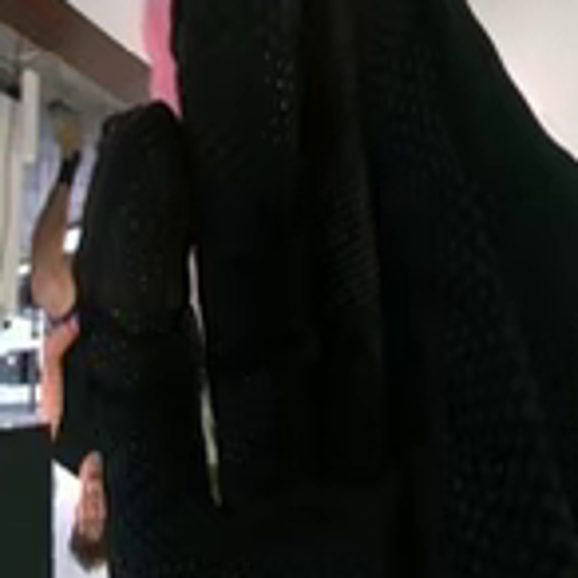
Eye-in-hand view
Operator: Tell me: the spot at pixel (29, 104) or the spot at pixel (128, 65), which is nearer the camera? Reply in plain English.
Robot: Comparing the spot at pixel (29, 104) and the spot at pixel (128, 65), the smaller distance from the camera belongs to the spot at pixel (128, 65).
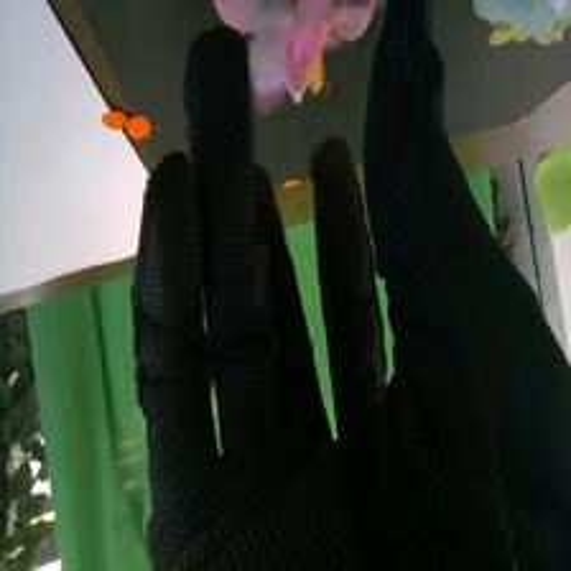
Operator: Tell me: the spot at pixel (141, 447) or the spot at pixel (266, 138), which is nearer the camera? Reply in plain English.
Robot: Comparing the spot at pixel (141, 447) and the spot at pixel (266, 138), the smaller distance from the camera belongs to the spot at pixel (266, 138).
